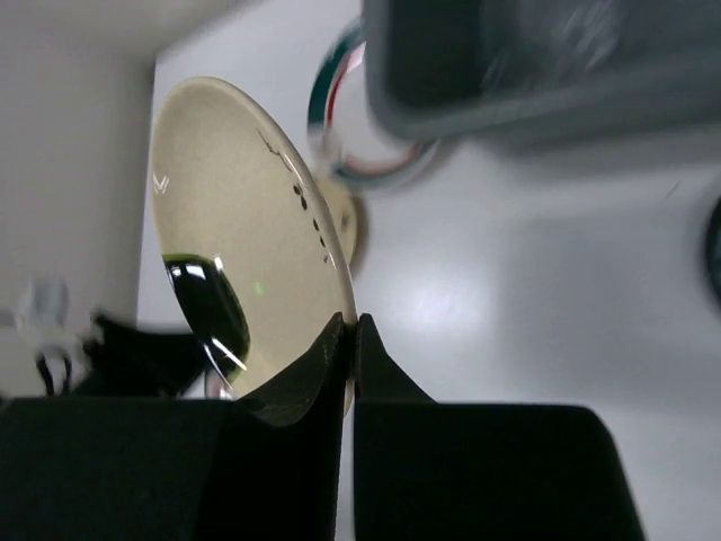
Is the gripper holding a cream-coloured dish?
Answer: Yes, the gripper is holding a cream-coloured dish.
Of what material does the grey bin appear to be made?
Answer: Plastic
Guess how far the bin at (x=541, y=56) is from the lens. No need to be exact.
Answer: 36 cm
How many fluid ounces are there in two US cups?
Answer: 16 US fluid ounces
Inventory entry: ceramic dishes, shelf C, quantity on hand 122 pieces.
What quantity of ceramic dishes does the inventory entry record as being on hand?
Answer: 122 pieces
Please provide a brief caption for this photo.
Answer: Gripper holding a dish above a white table
